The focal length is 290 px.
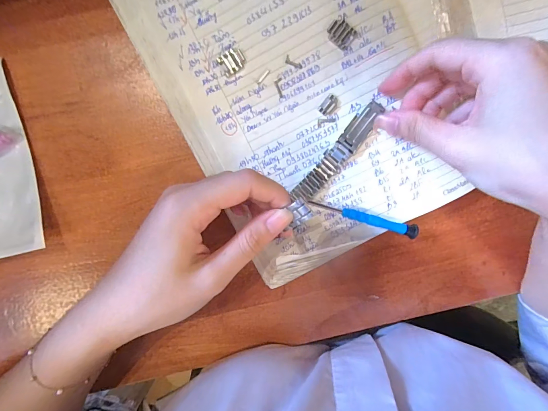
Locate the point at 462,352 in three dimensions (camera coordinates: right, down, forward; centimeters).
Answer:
(12.8, 10.0, 19.9)

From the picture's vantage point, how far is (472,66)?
0.143m

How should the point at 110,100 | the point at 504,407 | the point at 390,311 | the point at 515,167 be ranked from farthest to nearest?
the point at 390,311 > the point at 110,100 > the point at 504,407 > the point at 515,167

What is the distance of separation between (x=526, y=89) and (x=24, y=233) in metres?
0.306

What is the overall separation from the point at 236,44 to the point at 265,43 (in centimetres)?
2.0

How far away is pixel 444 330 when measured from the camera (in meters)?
0.401

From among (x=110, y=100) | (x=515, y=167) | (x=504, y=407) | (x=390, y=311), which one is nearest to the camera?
(x=515, y=167)

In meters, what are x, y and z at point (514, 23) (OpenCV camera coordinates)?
(0.165, -0.125, 0.200)

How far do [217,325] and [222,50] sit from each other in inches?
8.02

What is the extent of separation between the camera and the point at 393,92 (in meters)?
0.190

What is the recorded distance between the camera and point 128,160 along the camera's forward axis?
0.703ft

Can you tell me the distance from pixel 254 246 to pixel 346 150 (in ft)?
0.324

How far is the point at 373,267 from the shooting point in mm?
228

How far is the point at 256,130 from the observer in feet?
0.691

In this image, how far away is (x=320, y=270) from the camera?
0.746 ft

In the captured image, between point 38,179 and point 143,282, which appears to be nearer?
point 143,282

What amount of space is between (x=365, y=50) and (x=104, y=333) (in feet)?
0.754

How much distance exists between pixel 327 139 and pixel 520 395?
0.646 feet

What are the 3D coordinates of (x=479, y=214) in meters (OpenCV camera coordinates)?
(0.162, 0.007, 0.229)

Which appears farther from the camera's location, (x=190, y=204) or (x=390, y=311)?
(x=390, y=311)

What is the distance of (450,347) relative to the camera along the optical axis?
20.3 cm

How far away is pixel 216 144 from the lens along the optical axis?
0.210 meters

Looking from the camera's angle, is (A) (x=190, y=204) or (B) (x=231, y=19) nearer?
(A) (x=190, y=204)
